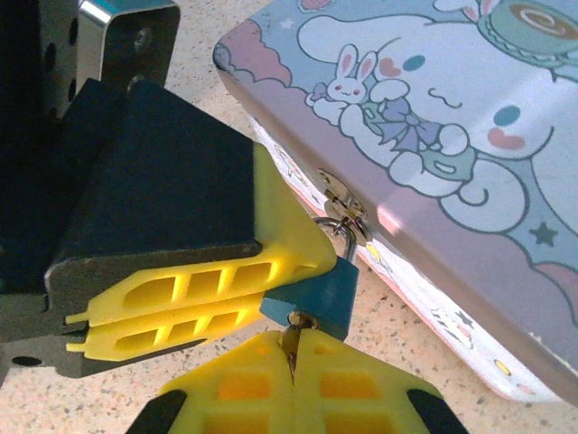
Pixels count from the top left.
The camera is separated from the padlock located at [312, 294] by 95 millimeters.
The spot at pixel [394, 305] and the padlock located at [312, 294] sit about 80 millimeters from each other.
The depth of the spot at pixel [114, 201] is 62 millimeters.
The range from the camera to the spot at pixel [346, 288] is 100 millimeters.
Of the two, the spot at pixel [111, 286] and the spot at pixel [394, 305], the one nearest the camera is the spot at pixel [111, 286].
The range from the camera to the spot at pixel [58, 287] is 56 millimeters.
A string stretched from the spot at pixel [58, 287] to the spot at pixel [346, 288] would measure 70 millimeters.
